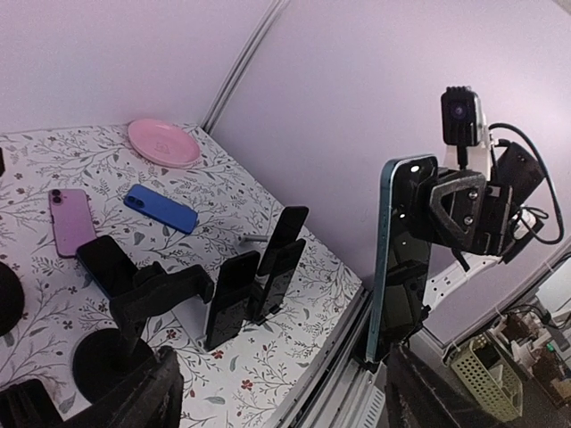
Could you estimate how far point 79,193 is from the camera in mm? Format: JSON
Answer:
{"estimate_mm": 455}
camera to point 525,372 distance pls
Give it in mm. Format: JSON
Answer:
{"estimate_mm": 873}
What is the true 3D distance from point 79,193 to point 525,372 in mm? Format: JSON
Answer:
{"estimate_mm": 1614}
Estimate the camera's range to point 392,71. Give it in mm. Format: JSON
Answer:
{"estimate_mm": 675}
In this picture, how far from the camera is point 478,374 in mm? Format: JSON
Answer:
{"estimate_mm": 628}
Can you estimate how far point 199,68 is from point 392,71 in mm? Format: JSON
Answer:
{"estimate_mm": 514}
Let me know the depth of point 394,234. Give it in mm. Format: JSON
Answer:
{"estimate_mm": 173}
Checking: how far is point 199,68 from my camera right now in mm? Format: JSON
Answer:
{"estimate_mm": 763}
